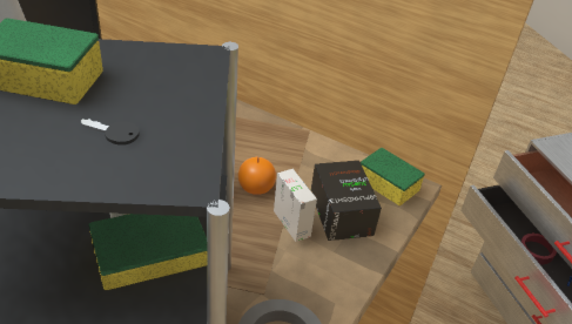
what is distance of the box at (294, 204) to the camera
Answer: 90.0cm.
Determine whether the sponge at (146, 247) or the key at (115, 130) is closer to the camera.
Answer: The key.
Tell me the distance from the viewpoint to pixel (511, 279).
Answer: 189.4cm.
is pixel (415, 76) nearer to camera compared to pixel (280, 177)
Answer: Nope.
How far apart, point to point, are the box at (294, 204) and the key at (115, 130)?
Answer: 41.6cm.
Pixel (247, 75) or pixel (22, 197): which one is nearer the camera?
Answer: Pixel (22, 197).
